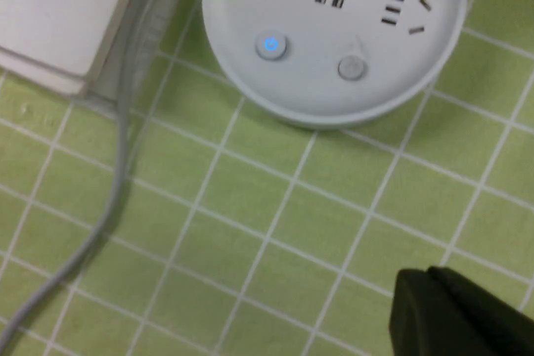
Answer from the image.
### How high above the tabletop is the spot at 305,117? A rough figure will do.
Its height is 27 mm.

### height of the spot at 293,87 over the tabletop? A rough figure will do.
It's 31 mm up.

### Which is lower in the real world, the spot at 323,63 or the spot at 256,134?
The spot at 256,134 is lower.

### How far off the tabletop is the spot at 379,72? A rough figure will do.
It's 31 mm up.

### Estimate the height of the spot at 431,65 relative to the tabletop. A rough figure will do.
Its height is 28 mm.

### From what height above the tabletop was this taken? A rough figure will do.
It's 263 mm up.

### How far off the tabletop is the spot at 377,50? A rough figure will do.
Its height is 32 mm.

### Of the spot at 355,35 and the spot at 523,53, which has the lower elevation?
It's the spot at 523,53.

